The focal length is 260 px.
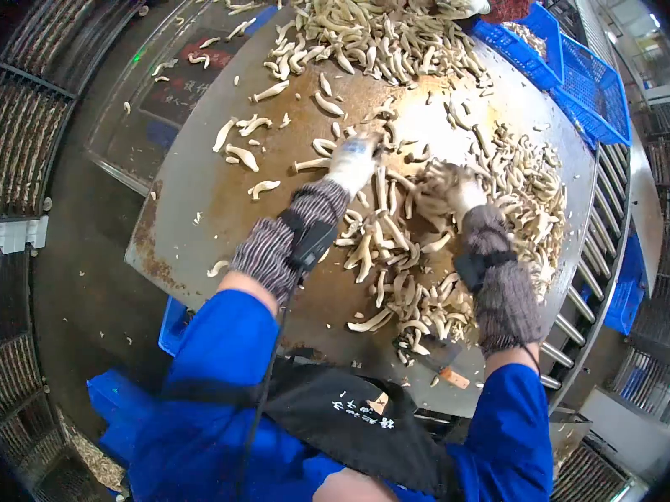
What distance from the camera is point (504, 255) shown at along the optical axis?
13.75 inches

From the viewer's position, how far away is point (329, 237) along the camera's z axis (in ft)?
1.14

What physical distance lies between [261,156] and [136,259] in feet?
1.35

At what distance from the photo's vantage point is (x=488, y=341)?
0.33 meters

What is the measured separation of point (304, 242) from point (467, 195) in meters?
0.32

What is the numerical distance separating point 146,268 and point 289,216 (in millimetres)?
434

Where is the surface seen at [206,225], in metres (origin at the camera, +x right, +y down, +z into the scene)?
(-0.290, -0.057, 0.524)

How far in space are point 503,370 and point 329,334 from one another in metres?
0.40

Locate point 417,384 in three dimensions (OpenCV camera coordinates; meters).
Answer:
(0.224, 0.366, 0.607)

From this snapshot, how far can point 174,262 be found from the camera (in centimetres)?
52.3

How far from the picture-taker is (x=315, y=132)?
52.8 centimetres

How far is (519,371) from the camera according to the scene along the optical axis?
24.5 cm

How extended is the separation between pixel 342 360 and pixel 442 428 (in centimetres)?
46.3

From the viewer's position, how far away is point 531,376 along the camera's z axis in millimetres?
234

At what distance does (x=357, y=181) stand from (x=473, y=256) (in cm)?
23.8

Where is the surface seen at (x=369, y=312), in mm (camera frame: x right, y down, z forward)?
(78, 138, 566)

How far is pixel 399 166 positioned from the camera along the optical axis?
0.56 meters

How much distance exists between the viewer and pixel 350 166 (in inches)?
16.64
